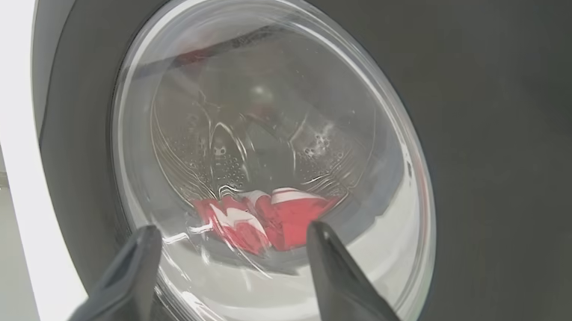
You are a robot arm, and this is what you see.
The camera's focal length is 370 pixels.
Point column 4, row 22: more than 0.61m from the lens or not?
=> no
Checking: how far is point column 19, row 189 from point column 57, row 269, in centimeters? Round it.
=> 12cm
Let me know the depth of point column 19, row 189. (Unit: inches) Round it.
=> 15in
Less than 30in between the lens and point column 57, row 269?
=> yes
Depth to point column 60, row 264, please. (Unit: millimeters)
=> 418mm
